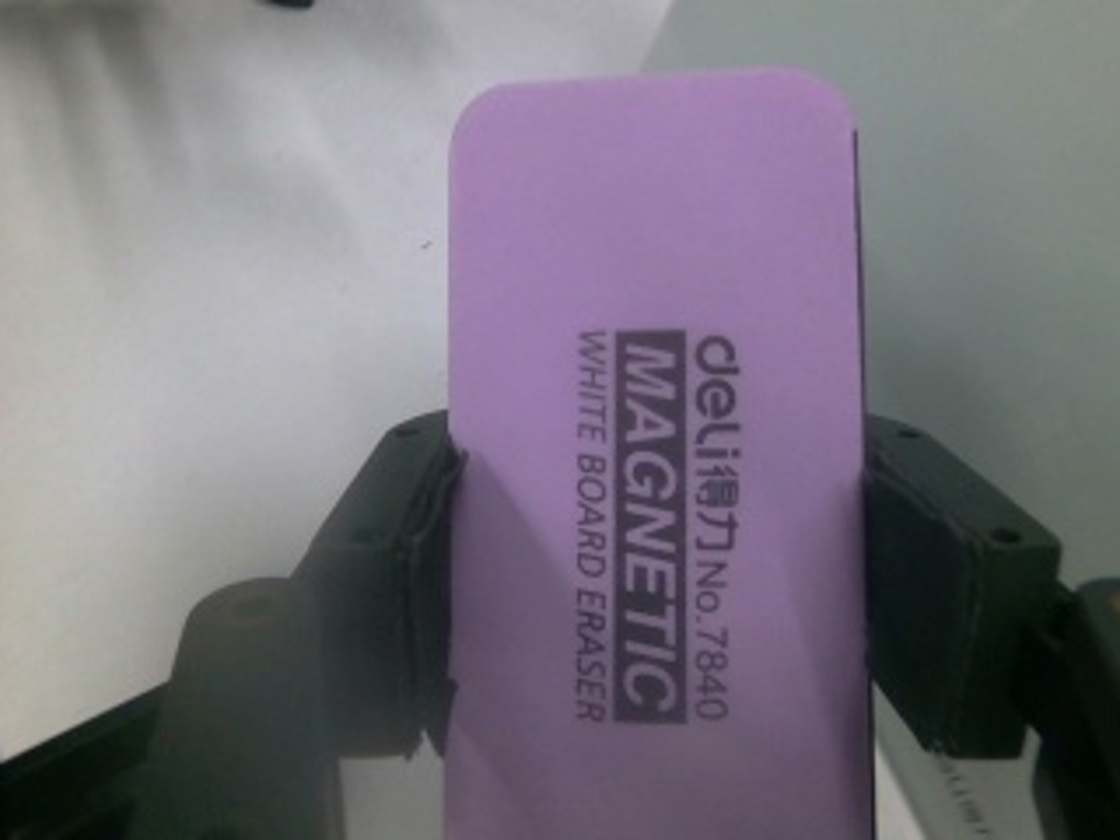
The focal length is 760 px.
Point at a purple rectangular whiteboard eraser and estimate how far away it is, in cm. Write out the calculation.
Location: (659, 712)
Endpoints: (470, 455), (859, 455)
Span in pixels = 859 - 470 = 389 px
Real span: about 4.5 cm
Depth = focal length * real span / span in pixels = 760 * 4.5 / 389 = 8.8 cm
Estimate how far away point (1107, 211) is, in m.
0.116
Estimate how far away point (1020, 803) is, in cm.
13.0
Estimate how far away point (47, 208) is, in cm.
23.6
